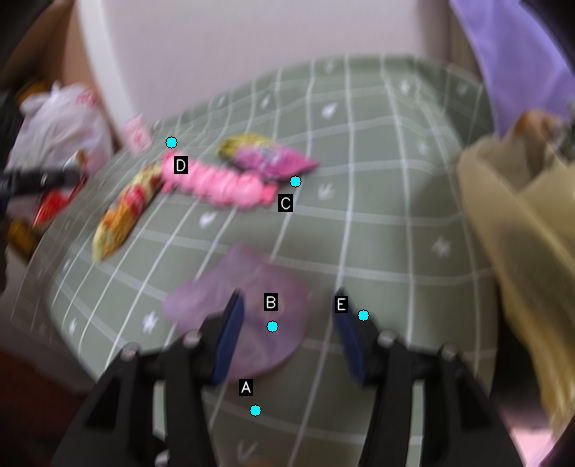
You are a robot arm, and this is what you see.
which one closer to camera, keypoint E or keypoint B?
Keypoint E.
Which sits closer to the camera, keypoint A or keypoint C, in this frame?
Keypoint A.
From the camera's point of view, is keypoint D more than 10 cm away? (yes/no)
Yes.
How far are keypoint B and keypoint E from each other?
5.5 cm.
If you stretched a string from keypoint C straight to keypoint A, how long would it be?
18.3 cm.
